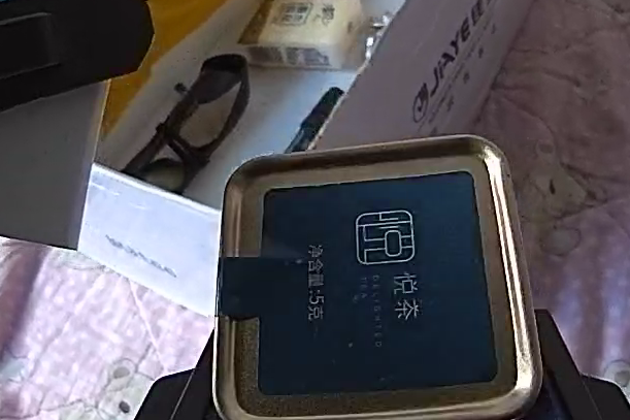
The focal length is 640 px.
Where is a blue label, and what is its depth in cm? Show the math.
Position in the image: (392, 309)
Edge pixels: (293, 294), (484, 276)
Size in pixels = √((484 − 293)² + (294 − 276)²) = 192 px
Real size ≈ 2.8 cm
Depth = focal length × real size / size in pixels = 640 × 2.8 / 192 = 9.3 cm
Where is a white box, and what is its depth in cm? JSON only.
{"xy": [455, 10], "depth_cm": 29.0}
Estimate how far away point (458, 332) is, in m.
0.087
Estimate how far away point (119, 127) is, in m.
0.404
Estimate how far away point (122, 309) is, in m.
0.329
